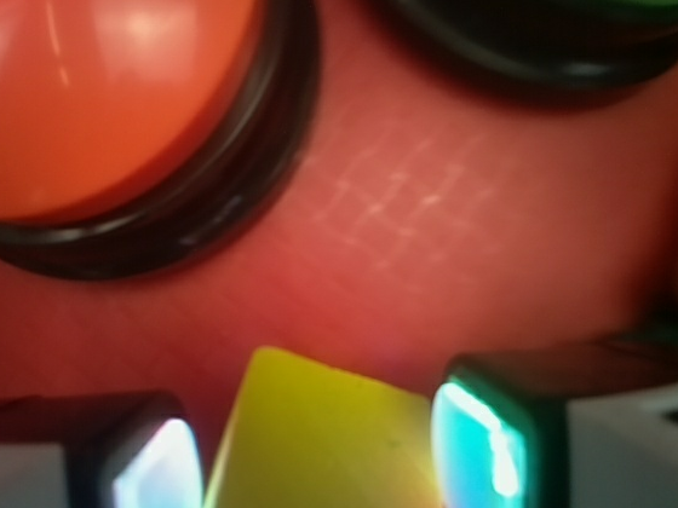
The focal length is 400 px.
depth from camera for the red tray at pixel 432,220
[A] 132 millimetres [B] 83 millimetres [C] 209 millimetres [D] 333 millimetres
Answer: B
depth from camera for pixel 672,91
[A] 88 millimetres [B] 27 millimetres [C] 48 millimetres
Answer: A
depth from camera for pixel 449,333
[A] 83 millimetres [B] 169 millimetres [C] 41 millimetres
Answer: A
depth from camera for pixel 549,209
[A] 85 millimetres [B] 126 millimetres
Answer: A
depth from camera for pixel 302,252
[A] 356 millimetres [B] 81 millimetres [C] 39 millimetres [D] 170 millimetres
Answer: B
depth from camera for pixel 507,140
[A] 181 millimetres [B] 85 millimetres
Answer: B
